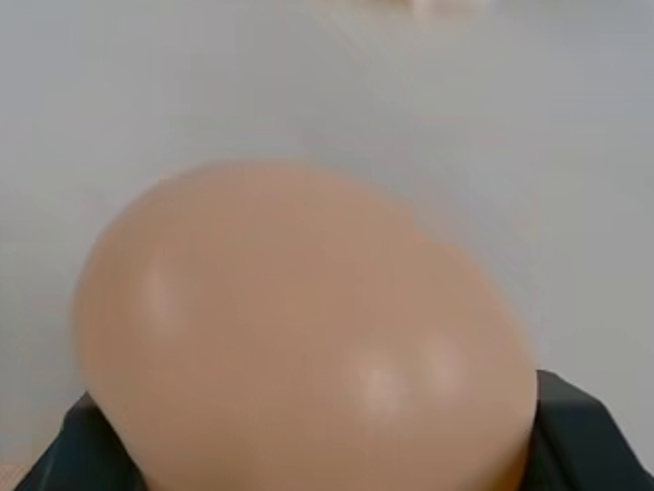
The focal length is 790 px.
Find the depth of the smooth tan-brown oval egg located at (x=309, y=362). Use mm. 67mm
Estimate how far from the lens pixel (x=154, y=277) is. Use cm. 7.4cm
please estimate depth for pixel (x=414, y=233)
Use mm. 82mm
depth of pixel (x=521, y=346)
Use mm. 78mm
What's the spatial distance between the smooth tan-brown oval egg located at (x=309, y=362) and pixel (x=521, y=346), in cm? 2.4cm
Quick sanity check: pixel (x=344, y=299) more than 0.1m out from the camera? No
